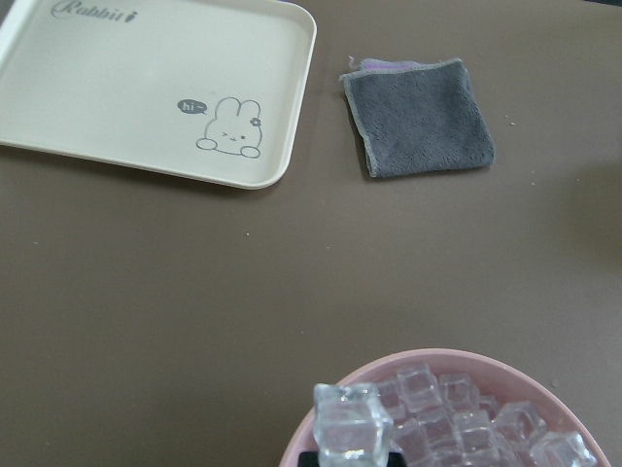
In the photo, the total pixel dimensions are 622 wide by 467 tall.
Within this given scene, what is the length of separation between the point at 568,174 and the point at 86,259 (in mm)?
467

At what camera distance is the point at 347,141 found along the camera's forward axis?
1.501 feet

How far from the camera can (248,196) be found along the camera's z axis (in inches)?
16.95

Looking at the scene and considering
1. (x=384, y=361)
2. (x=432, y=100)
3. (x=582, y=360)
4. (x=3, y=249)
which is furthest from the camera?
(x=432, y=100)

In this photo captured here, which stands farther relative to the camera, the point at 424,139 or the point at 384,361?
the point at 424,139

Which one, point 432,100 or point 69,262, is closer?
point 69,262

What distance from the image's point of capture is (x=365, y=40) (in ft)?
1.68

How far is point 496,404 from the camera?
0.29 meters

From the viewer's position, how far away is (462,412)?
0.29 m

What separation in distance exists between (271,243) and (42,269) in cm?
20.3

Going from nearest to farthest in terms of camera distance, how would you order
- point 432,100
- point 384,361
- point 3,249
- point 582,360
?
point 384,361 < point 582,360 < point 3,249 < point 432,100

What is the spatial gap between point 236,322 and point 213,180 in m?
0.14

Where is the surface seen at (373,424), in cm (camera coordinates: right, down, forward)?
(2.1, 6.7, 15.6)

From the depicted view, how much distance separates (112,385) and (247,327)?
4.56 inches

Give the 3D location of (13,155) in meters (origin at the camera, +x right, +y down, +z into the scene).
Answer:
(-0.295, -0.076, 0.441)

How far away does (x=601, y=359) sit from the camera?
0.38 metres

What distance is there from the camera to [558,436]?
0.27 meters

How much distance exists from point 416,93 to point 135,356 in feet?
1.21

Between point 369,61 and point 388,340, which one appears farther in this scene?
point 369,61

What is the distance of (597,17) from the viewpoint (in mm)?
538

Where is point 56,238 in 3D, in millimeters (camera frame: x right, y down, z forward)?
(-232, 6, 408)

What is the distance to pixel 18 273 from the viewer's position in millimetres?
395

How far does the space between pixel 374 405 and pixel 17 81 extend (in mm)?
509
